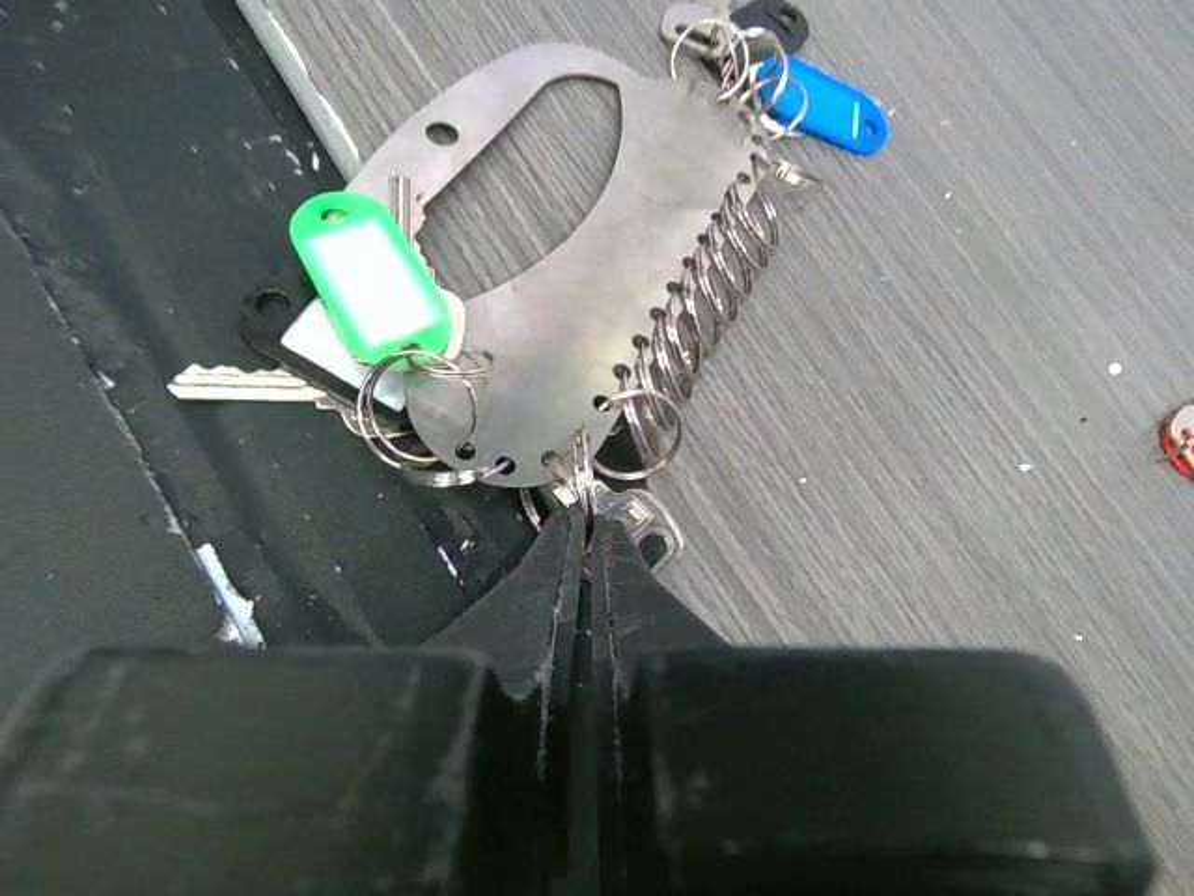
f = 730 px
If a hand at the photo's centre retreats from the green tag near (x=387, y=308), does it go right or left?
Right.

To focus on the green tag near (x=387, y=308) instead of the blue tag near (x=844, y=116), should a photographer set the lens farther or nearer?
Nearer.

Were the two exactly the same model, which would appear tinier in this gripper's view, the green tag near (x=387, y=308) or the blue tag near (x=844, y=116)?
The blue tag.

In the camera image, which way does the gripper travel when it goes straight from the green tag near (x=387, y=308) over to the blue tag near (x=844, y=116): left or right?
Right.

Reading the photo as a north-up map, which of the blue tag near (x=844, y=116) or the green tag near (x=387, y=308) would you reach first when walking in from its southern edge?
The green tag.

